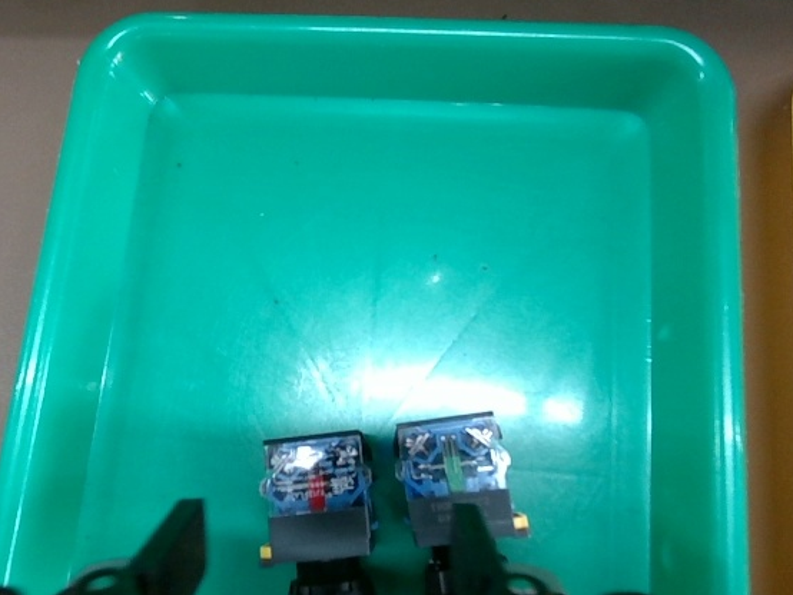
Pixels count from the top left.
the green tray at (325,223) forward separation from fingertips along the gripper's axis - 0.072 m.
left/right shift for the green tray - Left by 0.006 m.
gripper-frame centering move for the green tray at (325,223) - Left by 0.006 m, up by 0.093 m.
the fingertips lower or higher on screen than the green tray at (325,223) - Lower.
